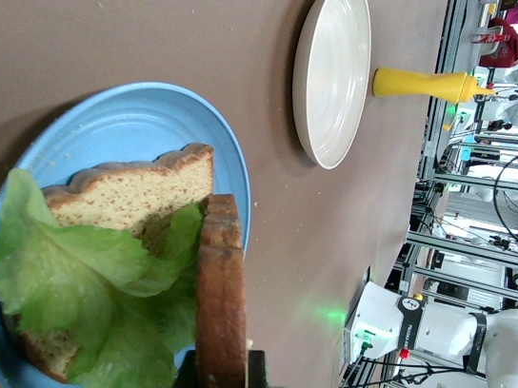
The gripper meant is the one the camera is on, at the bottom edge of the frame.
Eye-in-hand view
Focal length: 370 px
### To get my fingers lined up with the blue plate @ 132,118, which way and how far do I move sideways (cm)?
5.8 cm to the left.

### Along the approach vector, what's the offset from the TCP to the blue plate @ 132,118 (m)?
0.064 m.

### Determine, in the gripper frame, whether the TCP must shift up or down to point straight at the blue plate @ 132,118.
Up.

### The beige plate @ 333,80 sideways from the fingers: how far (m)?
0.115 m to the right.

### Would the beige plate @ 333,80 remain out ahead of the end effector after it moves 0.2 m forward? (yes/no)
Yes.

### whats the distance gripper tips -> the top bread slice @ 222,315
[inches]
1.8 in.

